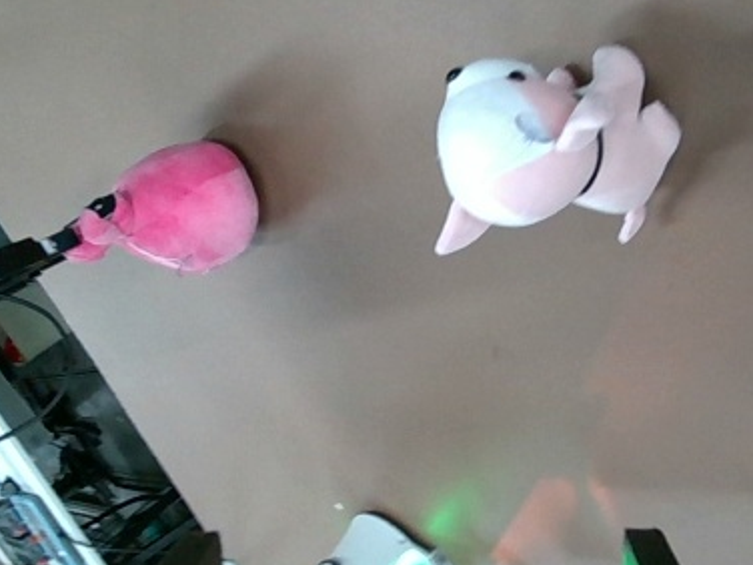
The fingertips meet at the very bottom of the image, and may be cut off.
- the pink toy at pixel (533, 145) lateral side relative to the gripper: right
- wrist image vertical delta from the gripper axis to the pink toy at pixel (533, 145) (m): up by 0.10
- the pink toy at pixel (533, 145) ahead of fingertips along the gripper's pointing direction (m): 0.32
